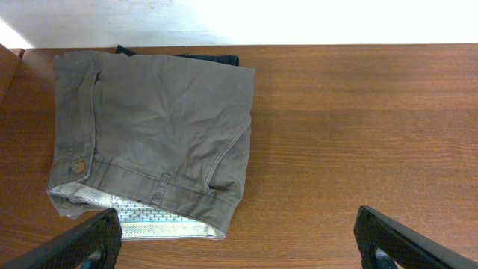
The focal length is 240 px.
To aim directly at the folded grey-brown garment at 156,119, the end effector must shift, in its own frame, down.
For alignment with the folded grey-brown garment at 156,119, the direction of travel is left.
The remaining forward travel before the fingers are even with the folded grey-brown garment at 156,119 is 25.5 cm.
